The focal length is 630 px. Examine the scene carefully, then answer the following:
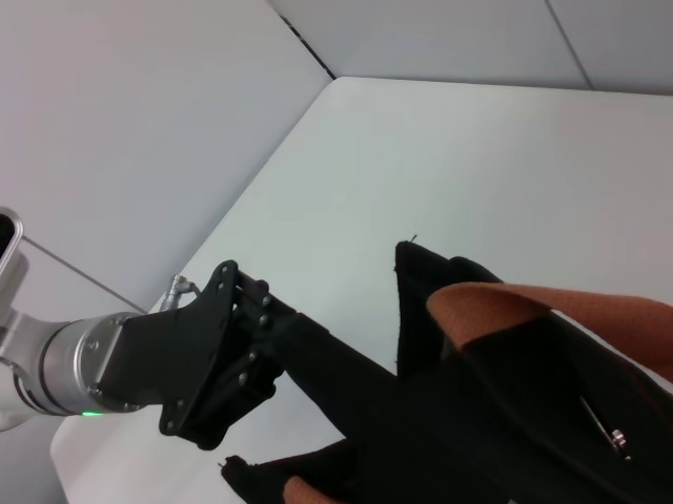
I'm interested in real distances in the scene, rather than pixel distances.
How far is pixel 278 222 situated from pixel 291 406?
9.75 inches

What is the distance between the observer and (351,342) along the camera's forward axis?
53.6 cm

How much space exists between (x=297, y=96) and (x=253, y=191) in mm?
154

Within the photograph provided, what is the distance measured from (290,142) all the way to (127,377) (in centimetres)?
60.2

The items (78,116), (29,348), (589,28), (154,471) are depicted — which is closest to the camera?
(29,348)

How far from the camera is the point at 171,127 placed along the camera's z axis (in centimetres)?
78.1

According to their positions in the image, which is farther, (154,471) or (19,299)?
(19,299)

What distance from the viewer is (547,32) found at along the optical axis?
20.38 inches

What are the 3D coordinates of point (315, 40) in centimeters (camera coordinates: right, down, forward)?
(-3.5, -26.9, 80.6)

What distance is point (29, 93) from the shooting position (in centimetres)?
68.6

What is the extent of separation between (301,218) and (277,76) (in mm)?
243

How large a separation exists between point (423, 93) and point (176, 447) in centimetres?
44.3

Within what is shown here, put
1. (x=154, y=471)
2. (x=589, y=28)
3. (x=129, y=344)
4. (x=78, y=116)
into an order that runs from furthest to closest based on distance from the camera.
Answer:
(x=78, y=116) → (x=154, y=471) → (x=589, y=28) → (x=129, y=344)

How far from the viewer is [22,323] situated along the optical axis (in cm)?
30.8

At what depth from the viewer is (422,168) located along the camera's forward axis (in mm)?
617

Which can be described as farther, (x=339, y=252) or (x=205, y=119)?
(x=205, y=119)

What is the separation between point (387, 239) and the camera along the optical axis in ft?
1.919

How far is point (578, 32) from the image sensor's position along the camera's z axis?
0.492 metres

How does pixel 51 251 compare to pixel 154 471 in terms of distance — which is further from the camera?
pixel 51 251

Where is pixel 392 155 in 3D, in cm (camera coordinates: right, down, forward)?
(5.1, -10.2, 66.1)

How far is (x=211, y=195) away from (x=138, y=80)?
0.168 m

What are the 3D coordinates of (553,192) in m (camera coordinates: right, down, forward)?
(0.162, -0.047, 0.494)

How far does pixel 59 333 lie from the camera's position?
296mm
